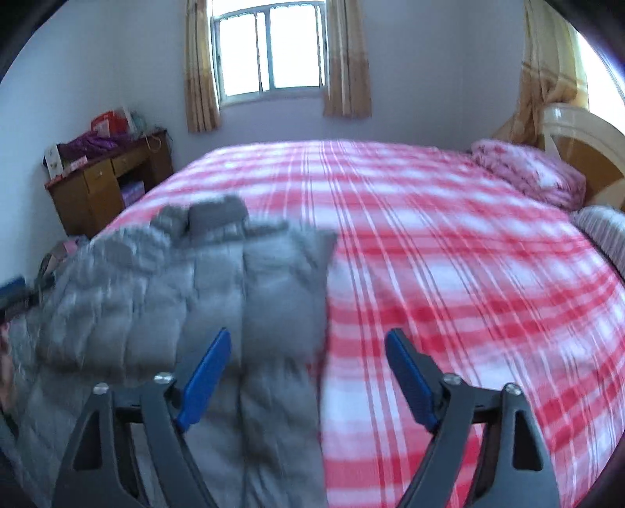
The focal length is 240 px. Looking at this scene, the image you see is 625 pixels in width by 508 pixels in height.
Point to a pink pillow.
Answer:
(531, 172)

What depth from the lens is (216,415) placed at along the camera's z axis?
16.5cm

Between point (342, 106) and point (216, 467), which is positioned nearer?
point (216, 467)

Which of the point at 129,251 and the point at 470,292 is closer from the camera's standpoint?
the point at 470,292

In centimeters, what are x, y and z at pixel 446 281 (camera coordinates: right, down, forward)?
(19.8, 1.7, 29.2)

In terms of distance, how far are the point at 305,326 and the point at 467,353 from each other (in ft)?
0.586

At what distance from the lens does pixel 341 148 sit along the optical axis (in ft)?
3.203

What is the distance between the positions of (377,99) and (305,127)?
26.23 inches

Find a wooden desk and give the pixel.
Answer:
[102, 184]

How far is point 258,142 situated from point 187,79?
0.932 m

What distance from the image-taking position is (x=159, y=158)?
1724mm

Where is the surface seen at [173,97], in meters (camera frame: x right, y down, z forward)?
(-1.199, -1.590, 1.572)

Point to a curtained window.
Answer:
(270,51)

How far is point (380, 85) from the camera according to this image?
4.808 ft

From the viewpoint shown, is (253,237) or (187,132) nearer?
(253,237)

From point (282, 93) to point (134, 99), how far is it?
153.7 centimetres

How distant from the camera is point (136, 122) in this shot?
157.8 centimetres

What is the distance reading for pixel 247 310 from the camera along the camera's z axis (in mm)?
242

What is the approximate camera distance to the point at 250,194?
0.567 m

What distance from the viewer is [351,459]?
14.2 cm
